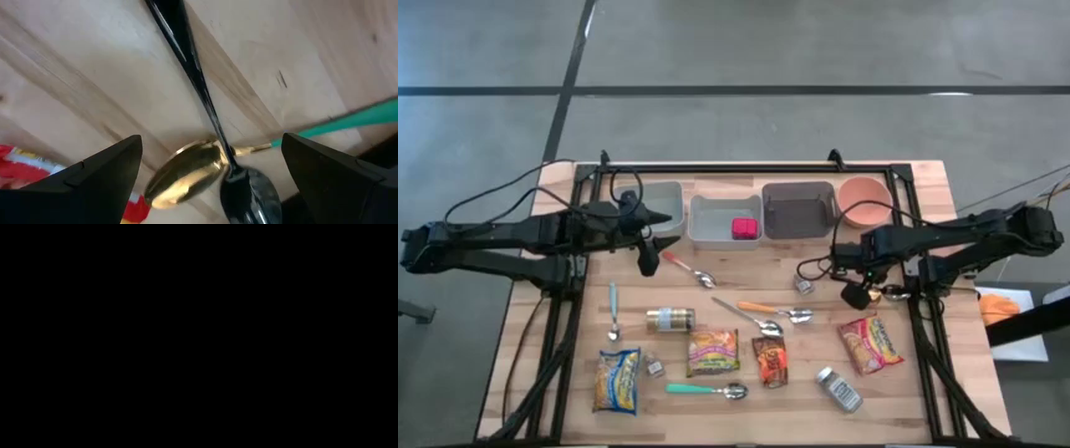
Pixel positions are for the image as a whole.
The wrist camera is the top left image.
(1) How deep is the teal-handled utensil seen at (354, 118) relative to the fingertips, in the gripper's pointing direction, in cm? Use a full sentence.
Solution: Looking down the gripper's axis, the fingertips are behind the teal-handled utensil seen at (354, 118) by 4.1 cm.
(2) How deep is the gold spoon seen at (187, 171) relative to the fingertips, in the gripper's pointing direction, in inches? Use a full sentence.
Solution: The forward offset of the gold spoon seen at (187, 171) from the gripper's fingertips along the tool axis is 0.6 in.
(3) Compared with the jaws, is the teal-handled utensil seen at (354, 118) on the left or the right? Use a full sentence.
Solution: With respect to the fingers, the teal-handled utensil seen at (354, 118) is located on the right.
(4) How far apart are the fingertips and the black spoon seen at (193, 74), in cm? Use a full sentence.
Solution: Distance from the claw tips to the black spoon seen at (193, 74) is estimated at 4.6 cm.
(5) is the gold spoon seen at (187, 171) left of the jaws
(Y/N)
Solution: Y
